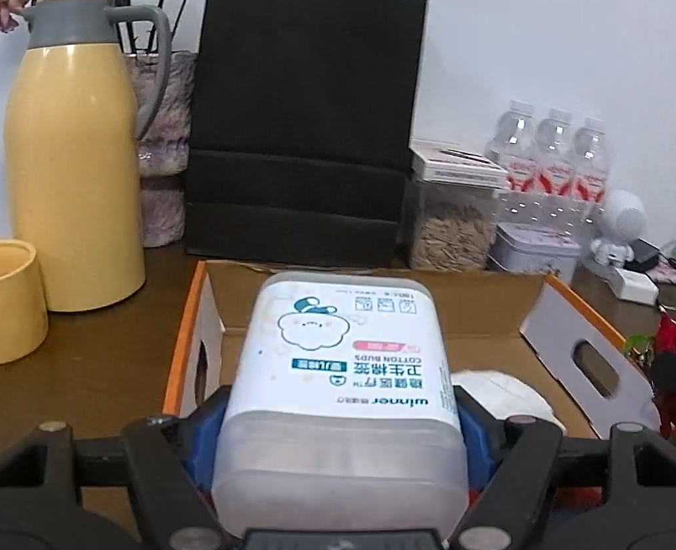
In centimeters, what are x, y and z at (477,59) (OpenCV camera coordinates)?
(18.4, -28.5, 59.1)

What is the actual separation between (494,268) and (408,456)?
1.729ft

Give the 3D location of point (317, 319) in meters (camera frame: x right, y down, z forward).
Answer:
(-0.005, 0.012, 0.131)

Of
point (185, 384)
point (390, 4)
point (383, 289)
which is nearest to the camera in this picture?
point (383, 289)

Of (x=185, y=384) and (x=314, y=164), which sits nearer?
(x=185, y=384)

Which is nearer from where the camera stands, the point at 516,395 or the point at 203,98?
the point at 516,395

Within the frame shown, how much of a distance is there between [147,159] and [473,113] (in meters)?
0.42

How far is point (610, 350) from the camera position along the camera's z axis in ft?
1.16

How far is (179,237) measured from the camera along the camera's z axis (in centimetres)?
60.9

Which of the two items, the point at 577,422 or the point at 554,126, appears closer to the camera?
the point at 577,422

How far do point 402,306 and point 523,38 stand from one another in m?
0.59

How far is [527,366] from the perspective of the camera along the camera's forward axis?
43.1 cm

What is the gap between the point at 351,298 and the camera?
0.459ft

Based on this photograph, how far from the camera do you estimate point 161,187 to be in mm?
575

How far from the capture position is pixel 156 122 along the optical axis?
54.5 centimetres

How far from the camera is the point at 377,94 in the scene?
51.4 centimetres

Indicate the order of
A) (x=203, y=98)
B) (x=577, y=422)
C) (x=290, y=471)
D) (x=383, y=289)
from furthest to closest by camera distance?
(x=203, y=98) → (x=577, y=422) → (x=383, y=289) → (x=290, y=471)

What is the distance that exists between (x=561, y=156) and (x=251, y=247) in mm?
430

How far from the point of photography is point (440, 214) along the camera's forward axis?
0.55 m

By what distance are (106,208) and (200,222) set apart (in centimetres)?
16.8

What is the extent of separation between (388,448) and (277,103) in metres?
0.50

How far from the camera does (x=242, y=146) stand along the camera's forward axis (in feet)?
1.82

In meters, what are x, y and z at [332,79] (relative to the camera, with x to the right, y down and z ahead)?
(-0.006, -0.214, 0.515)
